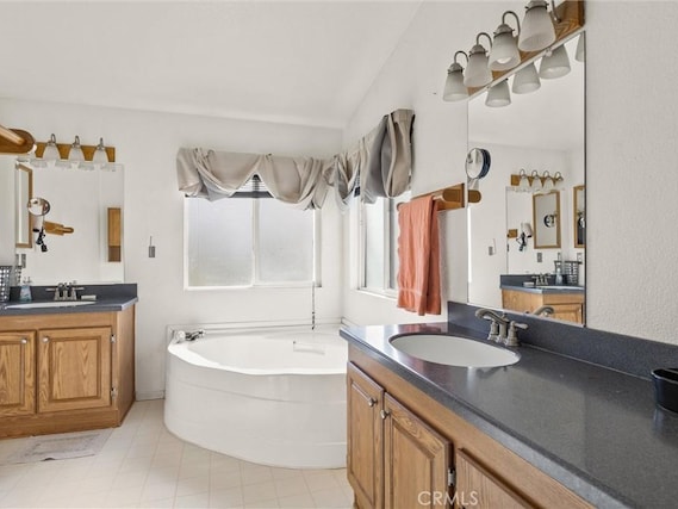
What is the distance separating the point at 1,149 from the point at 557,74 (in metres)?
1.74

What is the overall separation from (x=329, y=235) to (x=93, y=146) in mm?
2163

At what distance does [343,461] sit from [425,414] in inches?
53.3

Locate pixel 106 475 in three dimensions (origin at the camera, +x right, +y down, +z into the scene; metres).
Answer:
(-1.32, 1.25, 2.26)

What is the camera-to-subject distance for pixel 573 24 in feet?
4.34

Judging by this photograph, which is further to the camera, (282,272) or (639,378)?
(282,272)

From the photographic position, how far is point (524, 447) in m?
0.79

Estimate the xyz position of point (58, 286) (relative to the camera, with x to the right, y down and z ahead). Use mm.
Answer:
(-2254, 259, 3219)

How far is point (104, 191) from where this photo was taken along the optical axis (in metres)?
3.39

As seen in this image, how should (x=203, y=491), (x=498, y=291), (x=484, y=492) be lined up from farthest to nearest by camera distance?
(x=203, y=491)
(x=498, y=291)
(x=484, y=492)

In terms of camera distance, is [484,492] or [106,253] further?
[106,253]

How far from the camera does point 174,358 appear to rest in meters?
2.85

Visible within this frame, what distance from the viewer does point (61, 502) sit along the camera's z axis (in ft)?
6.61

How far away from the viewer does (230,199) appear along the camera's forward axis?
3756 mm

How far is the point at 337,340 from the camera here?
3463mm

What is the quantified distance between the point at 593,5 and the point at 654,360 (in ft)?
3.62

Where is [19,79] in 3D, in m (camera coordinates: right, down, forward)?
(-2.34, -1.28, 2.93)

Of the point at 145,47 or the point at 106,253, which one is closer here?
the point at 145,47

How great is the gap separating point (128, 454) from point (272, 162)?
8.09 feet

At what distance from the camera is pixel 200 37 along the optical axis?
251 centimetres

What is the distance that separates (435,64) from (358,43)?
27.1 inches

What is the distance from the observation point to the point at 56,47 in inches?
102

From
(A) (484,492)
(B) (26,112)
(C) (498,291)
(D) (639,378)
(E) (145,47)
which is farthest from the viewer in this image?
(B) (26,112)
